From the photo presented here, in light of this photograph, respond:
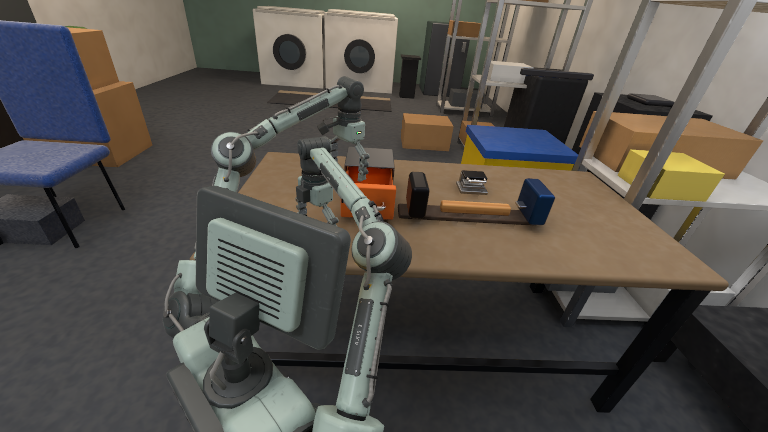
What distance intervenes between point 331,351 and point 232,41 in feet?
23.578

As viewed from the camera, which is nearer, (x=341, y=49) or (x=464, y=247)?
(x=464, y=247)

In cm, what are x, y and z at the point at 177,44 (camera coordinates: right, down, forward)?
(-386.6, -321.1, 624.5)

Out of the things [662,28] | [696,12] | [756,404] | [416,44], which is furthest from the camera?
[416,44]

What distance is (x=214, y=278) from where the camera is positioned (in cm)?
51.1

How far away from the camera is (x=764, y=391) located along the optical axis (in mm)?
1196

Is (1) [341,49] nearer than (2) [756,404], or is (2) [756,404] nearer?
(2) [756,404]

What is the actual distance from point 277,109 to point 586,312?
4.538 metres

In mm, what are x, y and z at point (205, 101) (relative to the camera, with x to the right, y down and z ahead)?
(-2634, -1690, 4923)

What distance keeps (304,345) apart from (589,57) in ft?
13.190

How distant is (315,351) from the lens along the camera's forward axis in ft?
5.186

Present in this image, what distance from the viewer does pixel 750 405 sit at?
1.237 m

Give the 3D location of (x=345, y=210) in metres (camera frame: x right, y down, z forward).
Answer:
(-0.129, -0.018, 1.116)

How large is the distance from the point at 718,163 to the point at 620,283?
1.162 meters

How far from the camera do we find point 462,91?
17.615ft

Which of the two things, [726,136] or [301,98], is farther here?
[301,98]

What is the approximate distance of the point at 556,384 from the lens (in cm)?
153.0

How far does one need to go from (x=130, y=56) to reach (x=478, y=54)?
16.794 feet

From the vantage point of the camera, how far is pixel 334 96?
842 mm

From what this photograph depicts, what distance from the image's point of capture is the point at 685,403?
4.918 ft

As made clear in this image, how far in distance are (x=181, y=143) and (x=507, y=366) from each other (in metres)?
3.718

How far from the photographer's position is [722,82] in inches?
87.21

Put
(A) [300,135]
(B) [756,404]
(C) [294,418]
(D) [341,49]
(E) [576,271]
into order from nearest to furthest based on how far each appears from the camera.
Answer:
1. (C) [294,418]
2. (E) [576,271]
3. (B) [756,404]
4. (A) [300,135]
5. (D) [341,49]
